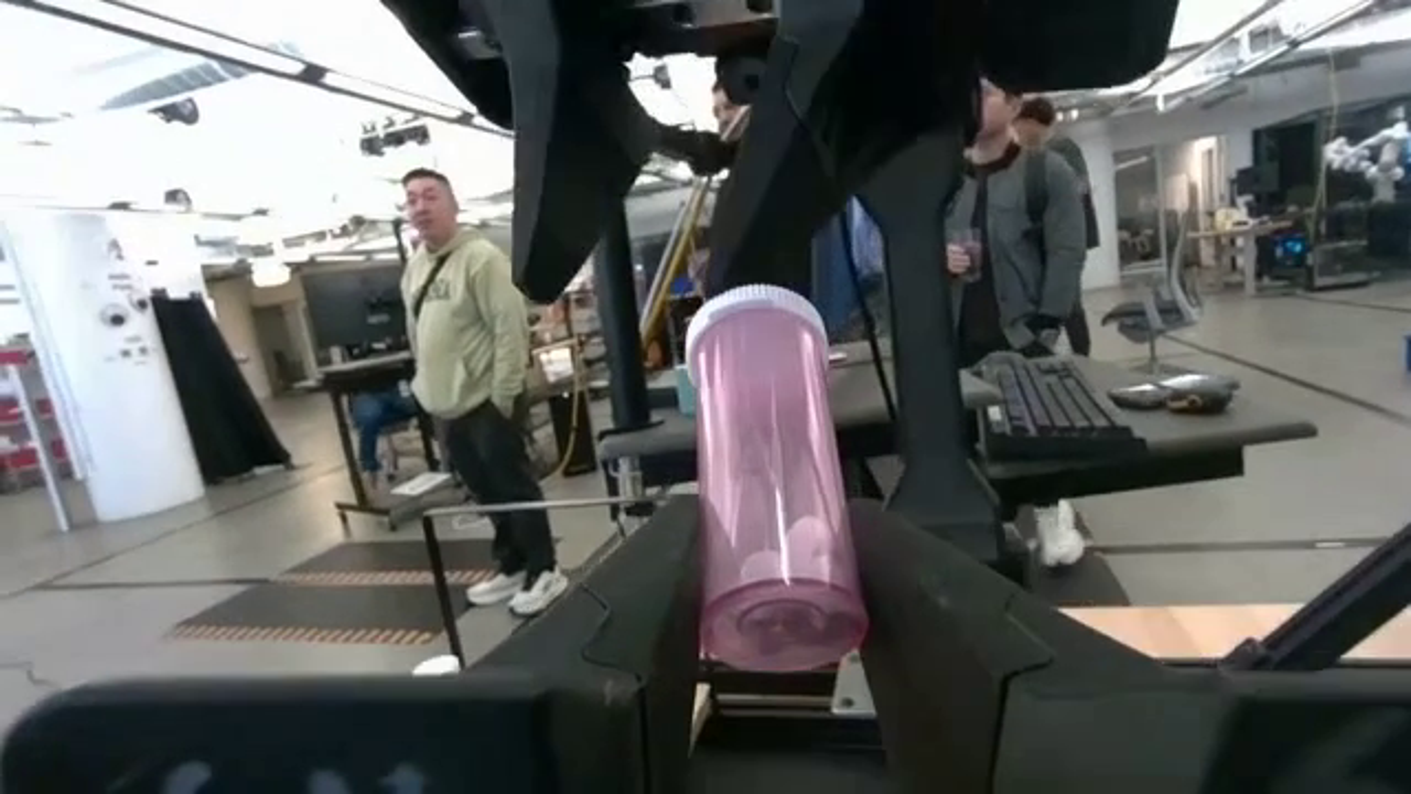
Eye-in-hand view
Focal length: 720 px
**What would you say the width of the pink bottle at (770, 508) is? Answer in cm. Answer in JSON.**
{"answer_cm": 2.2}

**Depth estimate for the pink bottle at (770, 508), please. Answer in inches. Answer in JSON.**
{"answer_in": 3.8}

